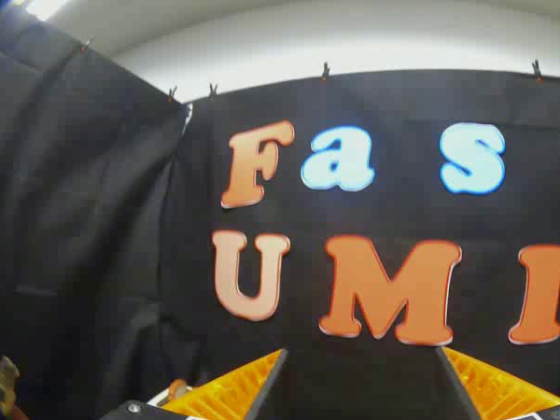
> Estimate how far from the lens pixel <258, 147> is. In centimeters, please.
Somewhere near 82.5 centimeters.
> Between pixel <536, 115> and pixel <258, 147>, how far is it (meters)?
Approximately 0.735 meters.
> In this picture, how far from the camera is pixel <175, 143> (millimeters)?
Maybe 989 millimeters.
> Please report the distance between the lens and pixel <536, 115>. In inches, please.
The depth is 20.3 inches.
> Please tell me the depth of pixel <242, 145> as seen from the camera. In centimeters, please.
Close to 85.1 centimeters.
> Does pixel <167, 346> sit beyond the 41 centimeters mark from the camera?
Yep
